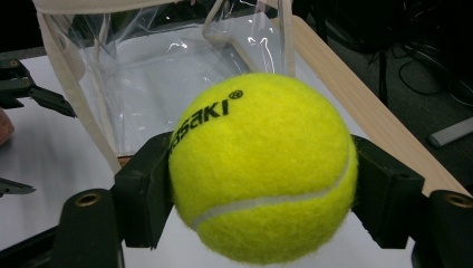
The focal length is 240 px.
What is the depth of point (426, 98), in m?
1.35
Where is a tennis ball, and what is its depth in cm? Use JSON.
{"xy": [263, 163], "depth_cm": 6.2}
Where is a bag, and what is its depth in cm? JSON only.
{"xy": [140, 53], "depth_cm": 41.2}
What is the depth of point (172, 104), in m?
0.37
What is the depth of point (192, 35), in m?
0.44
